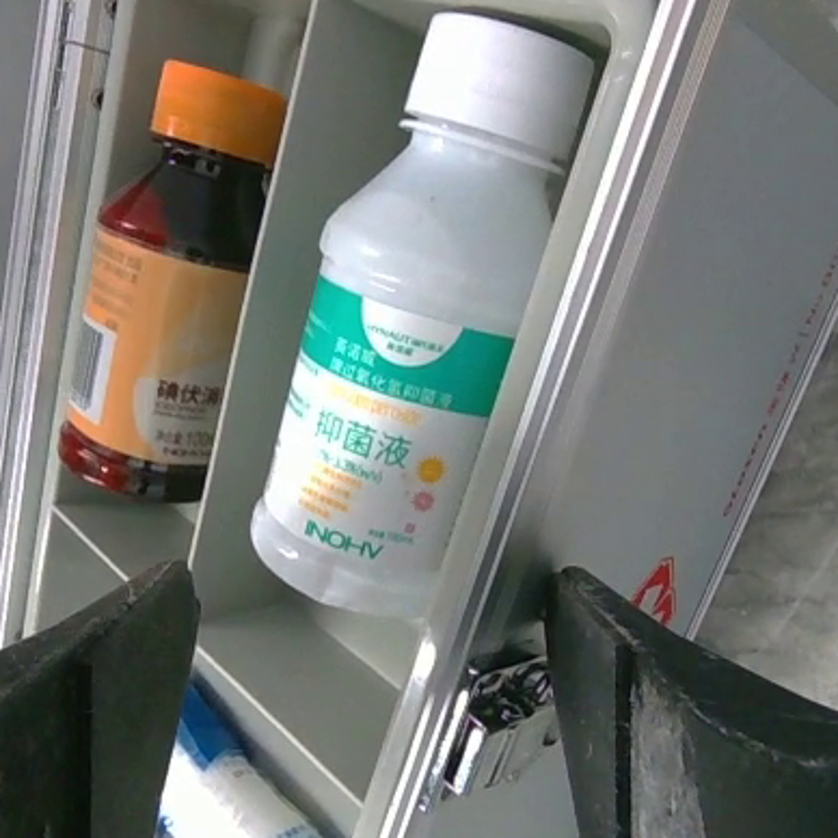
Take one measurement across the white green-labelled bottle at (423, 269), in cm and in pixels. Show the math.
Real span: about 10.5 cm
Opposite edges: (318, 599), (503, 23)
Span in pixels = sqrt((503 - 318)^2 + (599 - 23)^2) = 605 px
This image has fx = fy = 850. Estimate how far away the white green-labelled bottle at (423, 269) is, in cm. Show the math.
Depth = focal length * real span / span in pixels = 850 * 10.5 / 605 = 14.8 cm
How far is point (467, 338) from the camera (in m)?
0.14
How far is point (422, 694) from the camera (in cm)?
13.7
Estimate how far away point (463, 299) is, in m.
0.14
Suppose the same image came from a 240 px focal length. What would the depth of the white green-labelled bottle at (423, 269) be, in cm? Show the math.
Depth = focal length * real span / span in pixels = 240 * 10.5 / 605 = 4.2 cm
